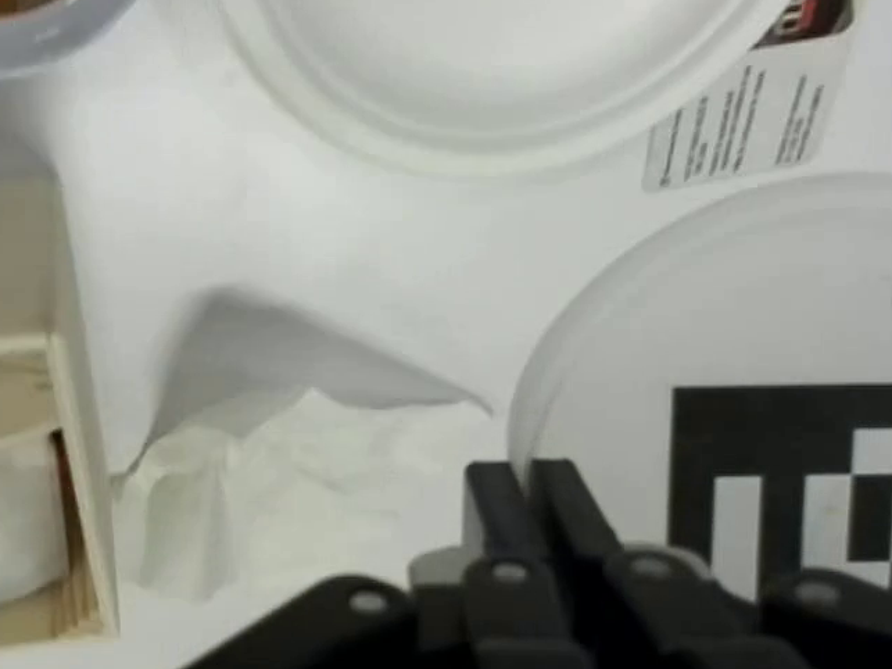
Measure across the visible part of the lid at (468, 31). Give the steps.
Real size: about 14.2 cm
Edge pixels: (230, 31), (763, 31)
Apparent size = 763 - 230 = 533 px
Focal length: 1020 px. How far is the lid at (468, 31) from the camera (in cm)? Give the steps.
Depth = focal length * real size / apparent size = 1020 * 14.2 / 533 = 27.2 cm
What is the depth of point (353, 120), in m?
0.265
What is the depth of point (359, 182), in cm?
28.6
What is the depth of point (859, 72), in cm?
29.9
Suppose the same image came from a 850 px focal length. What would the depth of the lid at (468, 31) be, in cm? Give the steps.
Depth = focal length * real size / apparent size = 850 * 14.2 / 533 = 22.6 cm
